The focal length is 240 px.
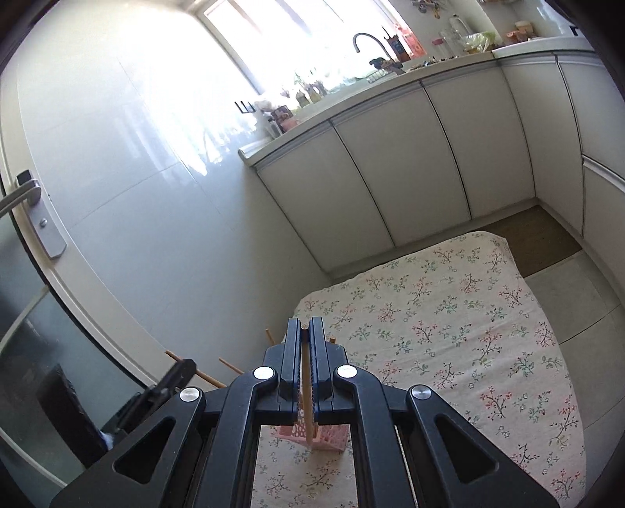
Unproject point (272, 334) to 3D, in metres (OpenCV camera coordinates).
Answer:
(-0.114, 0.244, 0.802)

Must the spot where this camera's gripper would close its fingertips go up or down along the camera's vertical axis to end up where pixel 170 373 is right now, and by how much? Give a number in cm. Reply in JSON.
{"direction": "down", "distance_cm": 7.2}

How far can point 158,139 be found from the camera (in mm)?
590

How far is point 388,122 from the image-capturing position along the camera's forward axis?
0.765 metres

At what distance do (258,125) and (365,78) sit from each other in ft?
2.160

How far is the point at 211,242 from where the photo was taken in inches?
27.53

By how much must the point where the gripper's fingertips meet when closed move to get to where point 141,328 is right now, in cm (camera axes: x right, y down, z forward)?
(-28.2, 7.5, 20.3)

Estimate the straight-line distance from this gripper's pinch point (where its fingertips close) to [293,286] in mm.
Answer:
877

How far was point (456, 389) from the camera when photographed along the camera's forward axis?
29.3cm

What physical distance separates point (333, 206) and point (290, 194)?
0.655ft

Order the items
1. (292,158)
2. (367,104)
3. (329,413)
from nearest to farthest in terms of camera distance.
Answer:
(329,413) → (367,104) → (292,158)

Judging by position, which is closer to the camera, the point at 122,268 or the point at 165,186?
the point at 122,268

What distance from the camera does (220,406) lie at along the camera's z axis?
0.213ft

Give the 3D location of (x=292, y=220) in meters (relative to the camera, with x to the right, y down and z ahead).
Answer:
(-0.061, -0.208, 1.139)

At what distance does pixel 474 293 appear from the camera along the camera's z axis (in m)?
0.409

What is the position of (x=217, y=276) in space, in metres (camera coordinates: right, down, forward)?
(-0.262, 0.039, 0.680)

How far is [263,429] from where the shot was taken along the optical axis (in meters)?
0.418

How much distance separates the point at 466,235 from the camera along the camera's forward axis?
0.531m

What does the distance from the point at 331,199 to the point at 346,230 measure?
0.171m

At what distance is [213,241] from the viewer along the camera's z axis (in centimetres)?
71.0

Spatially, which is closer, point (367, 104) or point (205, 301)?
point (205, 301)

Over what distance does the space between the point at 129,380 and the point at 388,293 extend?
0.587m

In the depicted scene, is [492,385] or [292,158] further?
[292,158]

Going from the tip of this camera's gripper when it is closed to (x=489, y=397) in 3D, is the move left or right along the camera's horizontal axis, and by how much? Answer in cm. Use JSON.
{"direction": "right", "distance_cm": 28.2}

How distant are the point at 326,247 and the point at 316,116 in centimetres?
62.5

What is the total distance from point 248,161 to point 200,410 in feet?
3.503

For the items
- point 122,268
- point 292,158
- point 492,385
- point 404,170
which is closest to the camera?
point 492,385
